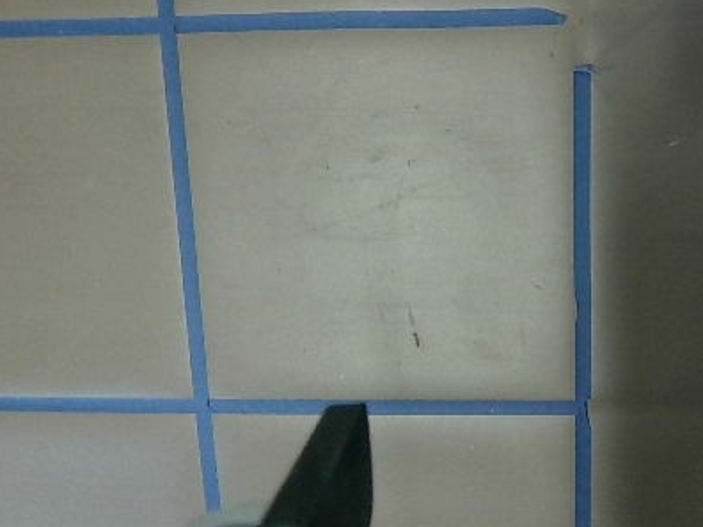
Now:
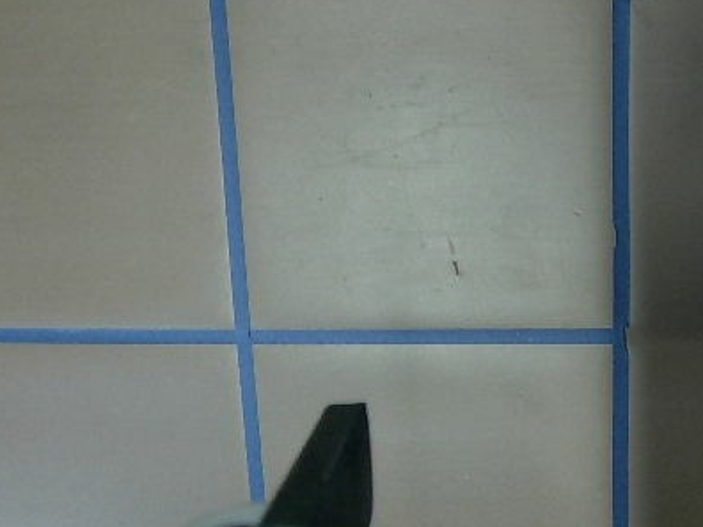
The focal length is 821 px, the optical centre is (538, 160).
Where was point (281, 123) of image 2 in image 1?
[238, 194]
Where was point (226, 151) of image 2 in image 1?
[182, 222]
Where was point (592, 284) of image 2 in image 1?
[553, 357]
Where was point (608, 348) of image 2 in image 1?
[570, 419]
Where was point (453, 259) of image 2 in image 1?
[413, 331]
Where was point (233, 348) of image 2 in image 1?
[192, 417]
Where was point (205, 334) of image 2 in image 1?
[162, 403]
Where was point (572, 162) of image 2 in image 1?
[533, 235]
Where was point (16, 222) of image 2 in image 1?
out of view
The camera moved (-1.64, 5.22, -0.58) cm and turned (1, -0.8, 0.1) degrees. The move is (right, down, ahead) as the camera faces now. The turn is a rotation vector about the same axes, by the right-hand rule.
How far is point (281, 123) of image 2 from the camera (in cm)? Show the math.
In image 1: (238, 194)
Lens distortion: small
With the camera's turn undone = (238, 194) rotated by (-1, 0.8, -0.1) degrees = (251, 209)
Parallax in y = 209 - 123 = 86 px
Pixels from centre = 209 - 160 = 49 px
Depth = (focal length * move down - pixels from centre * move ahead) / parallax = (821 * 5.22 - 49 * (-0.58)) / 86 = (4285.62 - (-28.42)) / 86 = 4314.04 / 86 = 50.2 cm
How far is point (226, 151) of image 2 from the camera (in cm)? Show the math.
In image 1: (182, 222)
Lens distortion: small
With the camera's turn undone = (182, 222) rotated by (-1, 0.8, -0.1) degrees = (195, 237)
Parallax in y = 237 - 151 = 86 px
Pixels from centre = 237 - 160 = 77 px
Depth = (focal length * move down - pixels from centre * move ahead) / parallax = (821 * 5.22 - 77 * (-0.58)) / 86 = (4285.62 - (-44.66)) / 86 = 4330.28 / 86 = 50.4 cm
